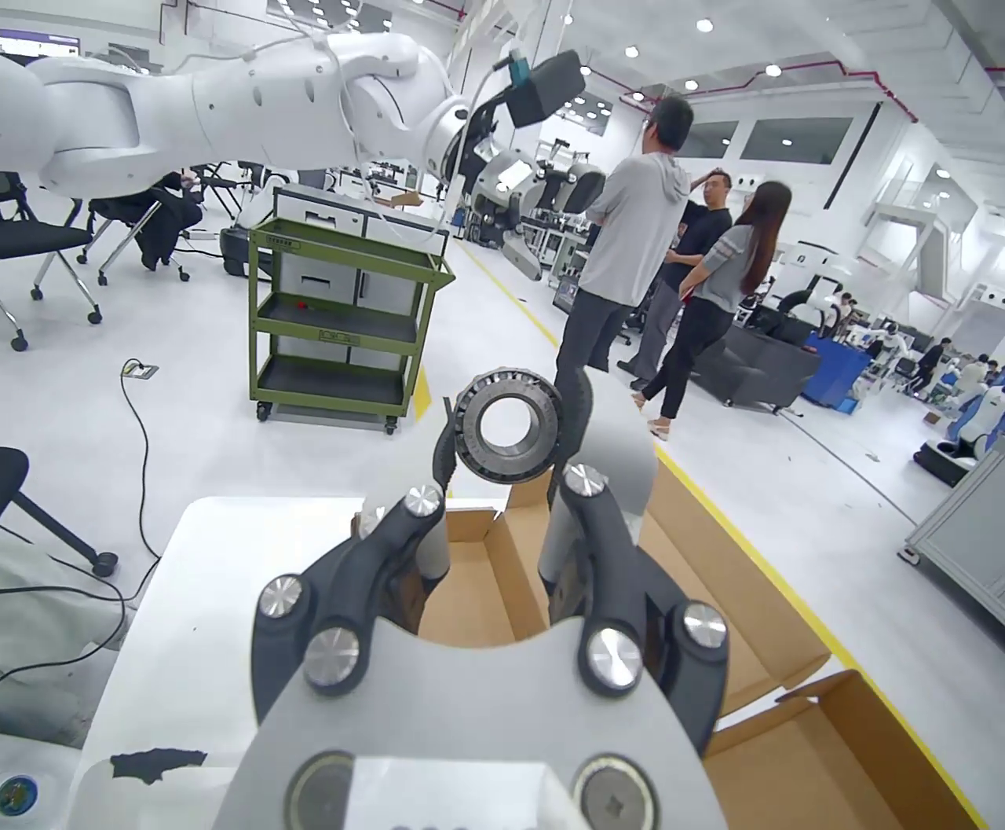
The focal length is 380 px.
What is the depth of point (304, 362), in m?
1.758
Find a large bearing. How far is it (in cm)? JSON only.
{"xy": [518, 462], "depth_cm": 12.4}
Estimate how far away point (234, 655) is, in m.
0.391
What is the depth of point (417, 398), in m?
2.009
